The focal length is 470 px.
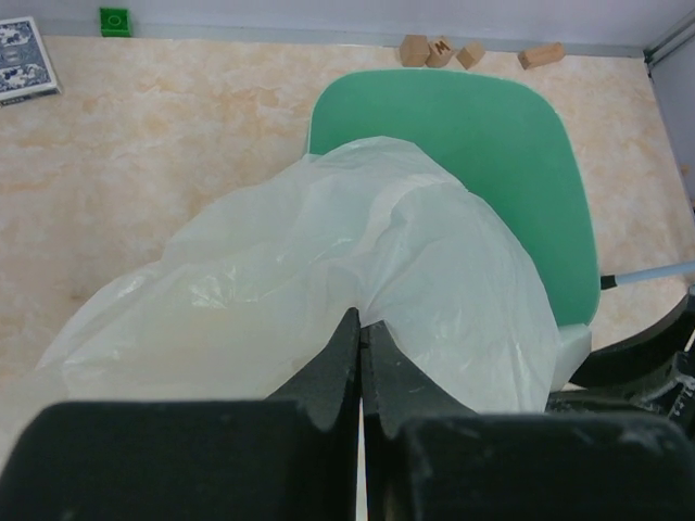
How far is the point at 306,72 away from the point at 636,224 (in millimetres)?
530

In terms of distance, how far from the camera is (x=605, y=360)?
335 millimetres

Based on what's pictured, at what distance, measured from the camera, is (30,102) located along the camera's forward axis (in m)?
0.524

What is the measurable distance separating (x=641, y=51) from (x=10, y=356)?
39.80 inches

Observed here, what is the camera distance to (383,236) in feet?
0.623

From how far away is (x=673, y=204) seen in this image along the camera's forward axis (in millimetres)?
715

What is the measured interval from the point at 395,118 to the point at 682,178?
2.299 feet

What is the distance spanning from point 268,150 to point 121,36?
22.1 centimetres

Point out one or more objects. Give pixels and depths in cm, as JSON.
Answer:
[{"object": "trash bin", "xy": [485, 141], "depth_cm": 37.2}]

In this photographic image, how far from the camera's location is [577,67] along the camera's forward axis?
0.733 m

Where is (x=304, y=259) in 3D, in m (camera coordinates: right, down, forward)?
(-0.018, 0.000, 0.195)

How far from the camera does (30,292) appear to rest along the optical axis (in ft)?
1.573

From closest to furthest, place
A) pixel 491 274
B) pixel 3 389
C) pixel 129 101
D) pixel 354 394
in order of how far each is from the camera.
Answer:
pixel 354 394 < pixel 491 274 < pixel 3 389 < pixel 129 101

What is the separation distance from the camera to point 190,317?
0.653 feet

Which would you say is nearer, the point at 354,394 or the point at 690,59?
the point at 354,394

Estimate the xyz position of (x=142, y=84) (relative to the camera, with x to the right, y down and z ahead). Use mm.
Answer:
(-241, -208, 559)

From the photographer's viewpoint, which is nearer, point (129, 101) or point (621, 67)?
point (129, 101)

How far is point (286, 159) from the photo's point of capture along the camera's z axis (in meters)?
0.580
